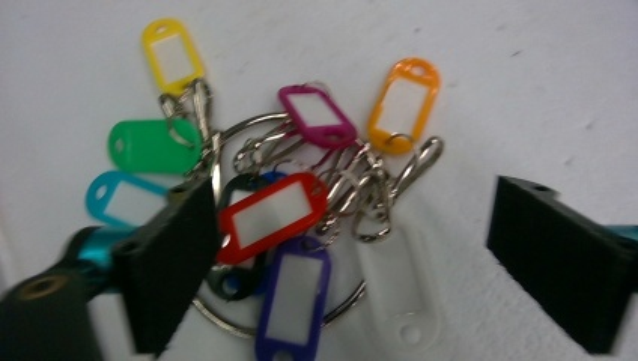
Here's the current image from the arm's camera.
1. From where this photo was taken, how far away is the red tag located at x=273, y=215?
Approx. 116 millimetres.
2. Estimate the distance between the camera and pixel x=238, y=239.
Approx. 117 millimetres.
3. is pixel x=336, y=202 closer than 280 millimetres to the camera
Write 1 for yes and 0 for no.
1
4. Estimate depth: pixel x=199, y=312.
Approx. 123 millimetres.
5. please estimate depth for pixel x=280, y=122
Approx. 141 millimetres.
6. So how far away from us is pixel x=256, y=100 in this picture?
Approx. 146 millimetres.
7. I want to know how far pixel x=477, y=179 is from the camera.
Approx. 129 millimetres.
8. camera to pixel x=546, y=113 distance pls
Approx. 134 millimetres.
